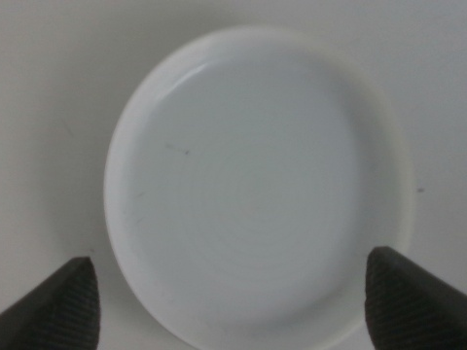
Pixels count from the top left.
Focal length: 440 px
Operator: Range to the white bowl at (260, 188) in m? Digits only.
Robot: 0.26
Operator: The white bowl, left or right of the fingertips, and how much in m? Digits only. Positive means right.
Robot: 0.02
